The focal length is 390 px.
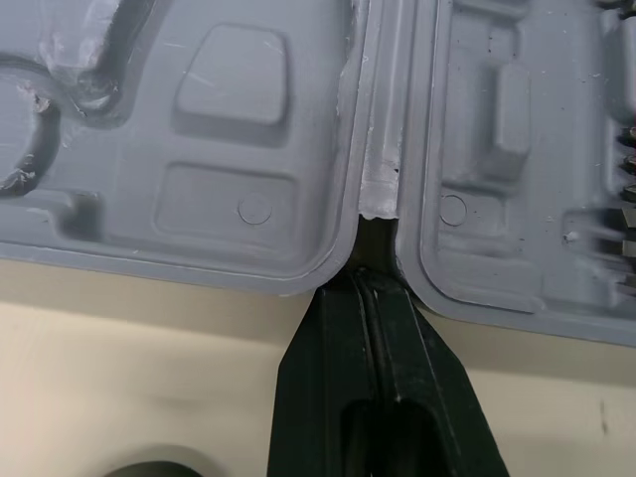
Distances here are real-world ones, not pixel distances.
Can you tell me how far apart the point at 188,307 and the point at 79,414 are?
3.4cm

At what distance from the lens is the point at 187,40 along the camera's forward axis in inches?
4.10

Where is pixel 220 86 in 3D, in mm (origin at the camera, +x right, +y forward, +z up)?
(-26, 100, 40)

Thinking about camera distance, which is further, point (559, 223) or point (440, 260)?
point (559, 223)

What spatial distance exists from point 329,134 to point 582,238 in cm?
7.3

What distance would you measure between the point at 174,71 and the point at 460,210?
84 millimetres

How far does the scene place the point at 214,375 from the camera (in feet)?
0.310

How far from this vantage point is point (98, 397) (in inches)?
3.58

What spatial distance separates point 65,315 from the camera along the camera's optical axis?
0.093 meters

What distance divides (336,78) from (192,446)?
0.099 metres

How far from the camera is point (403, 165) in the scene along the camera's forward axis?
8.5cm

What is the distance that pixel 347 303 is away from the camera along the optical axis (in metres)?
0.079

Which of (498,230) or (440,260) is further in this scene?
(498,230)

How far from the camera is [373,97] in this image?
0.089 m

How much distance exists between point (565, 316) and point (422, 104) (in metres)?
0.055

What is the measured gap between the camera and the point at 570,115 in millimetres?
110

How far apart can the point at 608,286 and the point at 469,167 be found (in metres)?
0.047

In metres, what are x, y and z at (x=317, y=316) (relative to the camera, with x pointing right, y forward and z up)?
(-0.001, 0.076, -0.015)

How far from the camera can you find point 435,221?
3.24 inches

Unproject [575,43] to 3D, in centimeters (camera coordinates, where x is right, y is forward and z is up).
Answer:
(7.5, 11.5, 5.9)
